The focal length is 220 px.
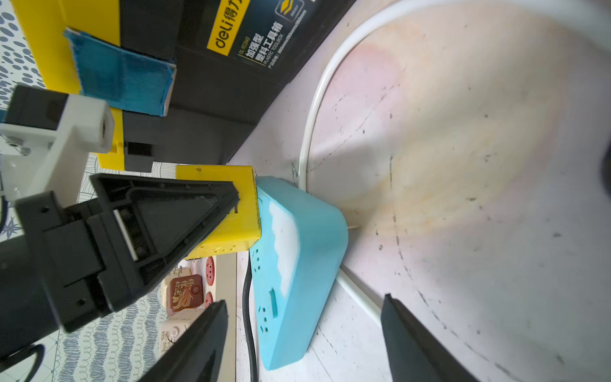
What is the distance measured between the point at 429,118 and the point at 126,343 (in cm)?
88.6

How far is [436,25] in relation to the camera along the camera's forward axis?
113 millimetres

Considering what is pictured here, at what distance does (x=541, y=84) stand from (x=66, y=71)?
10.84 inches

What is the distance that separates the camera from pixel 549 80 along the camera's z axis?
0.268 ft

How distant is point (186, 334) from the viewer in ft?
0.247

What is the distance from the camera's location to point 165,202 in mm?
137

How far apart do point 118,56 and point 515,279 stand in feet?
0.787

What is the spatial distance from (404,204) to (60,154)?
0.205 meters

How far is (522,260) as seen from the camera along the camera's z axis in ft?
0.282

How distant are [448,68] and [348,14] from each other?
9.2 cm

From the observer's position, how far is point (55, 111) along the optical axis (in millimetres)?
137

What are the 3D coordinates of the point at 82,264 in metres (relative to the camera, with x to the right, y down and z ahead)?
(-0.110, 0.034, 0.107)

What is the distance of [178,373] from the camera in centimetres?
6.4

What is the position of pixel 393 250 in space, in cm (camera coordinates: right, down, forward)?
(5.0, 3.1, 12.7)

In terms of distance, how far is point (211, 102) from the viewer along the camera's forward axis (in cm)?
22.0

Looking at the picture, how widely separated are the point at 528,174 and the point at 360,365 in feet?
0.431

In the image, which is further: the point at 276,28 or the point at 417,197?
the point at 276,28

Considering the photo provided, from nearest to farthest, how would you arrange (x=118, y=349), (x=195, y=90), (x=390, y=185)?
(x=390, y=185)
(x=195, y=90)
(x=118, y=349)

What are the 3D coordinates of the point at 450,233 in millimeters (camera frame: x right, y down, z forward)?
(68, 18, 105)

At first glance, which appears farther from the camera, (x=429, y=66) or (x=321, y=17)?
(x=321, y=17)

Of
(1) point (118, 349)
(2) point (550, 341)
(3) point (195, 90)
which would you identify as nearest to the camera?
(2) point (550, 341)

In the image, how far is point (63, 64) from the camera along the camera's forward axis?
0.151 m
